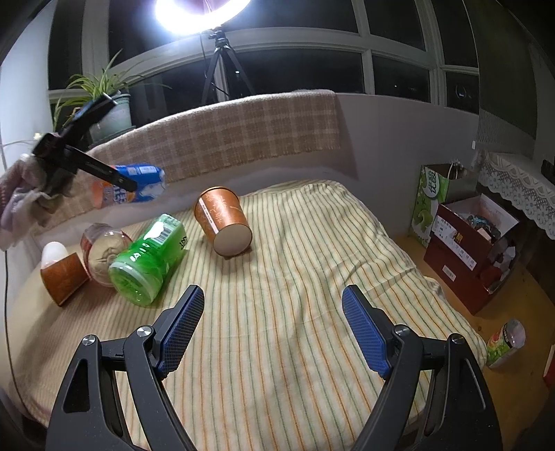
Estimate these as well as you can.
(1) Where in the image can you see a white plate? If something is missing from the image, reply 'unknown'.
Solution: unknown
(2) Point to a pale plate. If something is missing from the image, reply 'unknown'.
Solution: unknown
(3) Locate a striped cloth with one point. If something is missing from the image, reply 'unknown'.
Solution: (x=312, y=278)
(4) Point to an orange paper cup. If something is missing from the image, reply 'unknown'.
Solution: (x=224, y=220)
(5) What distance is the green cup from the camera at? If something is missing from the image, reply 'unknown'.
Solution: 8.2 inches
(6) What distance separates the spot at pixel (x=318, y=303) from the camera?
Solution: 7.6 inches
